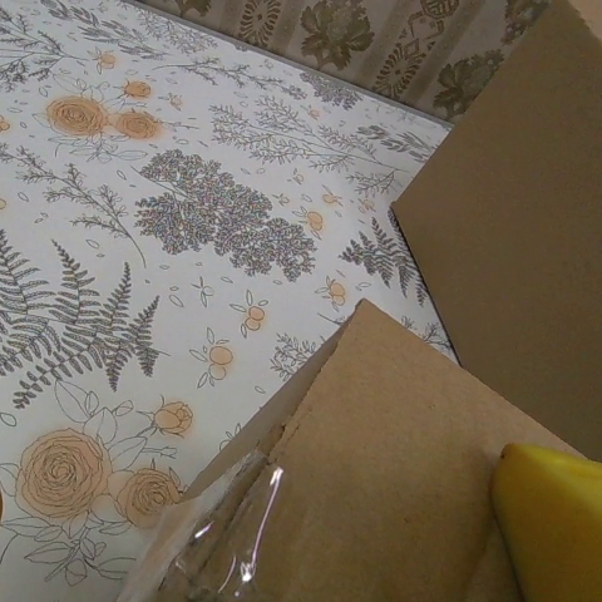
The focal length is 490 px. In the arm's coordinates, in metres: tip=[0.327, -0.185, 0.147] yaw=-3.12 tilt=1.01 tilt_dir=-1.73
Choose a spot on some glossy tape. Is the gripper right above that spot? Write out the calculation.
Glossy tape: at (226, 542)
Going straight down, the gripper lands at: (241, 480)
Error right in the picture ≈ -0.006 m
Error up in the picture ≈ -0.012 m
Picture right, in the arm's axes = (cos(yaw), sin(yaw)) = (cos(-3.12), sin(-3.12)) = (-1.000, -0.022)
Picture up, in the arm's axes = (-sin(yaw), cos(yaw)) = (0.022, -1.000)
Move = error right × picture right + error up × picture up = -0.006 × (-1.000, -0.022) + (-0.012) × (0.022, -1.000) = (0.006, 0.012) m
Goal = tip + move = (0.327, -0.185) + (0.006, 0.012) = (0.333, -0.173) m
Distance to move = √(0.006² + 0.012²) = 0.013 m
Lined up (within 0.02 m)? 0.013 < 0.02, so yes
